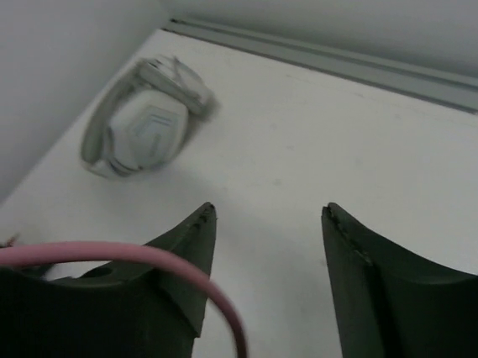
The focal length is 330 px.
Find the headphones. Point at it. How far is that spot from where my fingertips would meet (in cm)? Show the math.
Where the fingertips would meet: at (268, 210), depth ~ 14.9 cm
Headphones: at (137, 126), depth ~ 40.9 cm
Forward = object depth - fingertip depth = 40.9 - 14.9 = 26.0 cm
Right of the fingertips ~ -16.7 cm
Down from the fingertips ~ -6.3 cm
Straight-line distance = sqrt(forward**2 + right**2 + down**2) = sqrt(26.0**2 + (-16.7)**2 + (-6.3)**2) = 31.5 cm
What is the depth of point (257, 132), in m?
0.44
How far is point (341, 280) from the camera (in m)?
0.11
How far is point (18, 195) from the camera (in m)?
0.59
